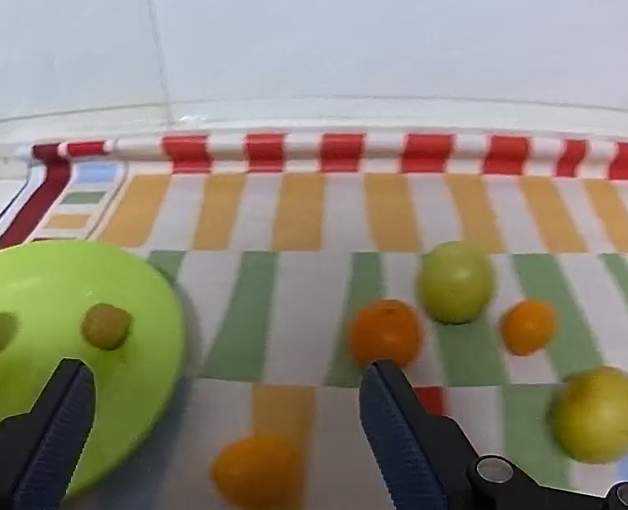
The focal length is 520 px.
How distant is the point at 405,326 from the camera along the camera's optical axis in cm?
27.1

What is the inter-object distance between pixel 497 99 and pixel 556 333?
0.223m

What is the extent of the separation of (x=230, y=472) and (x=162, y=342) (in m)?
0.096

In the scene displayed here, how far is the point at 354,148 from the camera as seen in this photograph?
42.9 cm

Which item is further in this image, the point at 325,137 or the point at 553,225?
the point at 325,137

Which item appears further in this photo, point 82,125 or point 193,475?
point 82,125

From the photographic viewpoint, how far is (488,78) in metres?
0.413

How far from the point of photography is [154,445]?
24.4cm

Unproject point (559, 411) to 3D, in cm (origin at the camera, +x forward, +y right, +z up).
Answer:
(23.3, 12.7, -7.9)

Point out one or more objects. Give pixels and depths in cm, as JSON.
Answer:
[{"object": "blurred orange fruit", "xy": [255, 468], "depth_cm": 21.2}]

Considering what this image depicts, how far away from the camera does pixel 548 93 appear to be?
0.418 m

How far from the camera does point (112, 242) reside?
378 millimetres

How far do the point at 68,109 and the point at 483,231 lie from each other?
1.271 feet

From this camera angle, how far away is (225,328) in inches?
12.18

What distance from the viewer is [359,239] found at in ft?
1.235

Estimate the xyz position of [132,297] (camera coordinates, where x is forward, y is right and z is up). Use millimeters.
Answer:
(309, -113, -28)

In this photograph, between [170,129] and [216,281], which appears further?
[170,129]

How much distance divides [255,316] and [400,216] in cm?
14.8
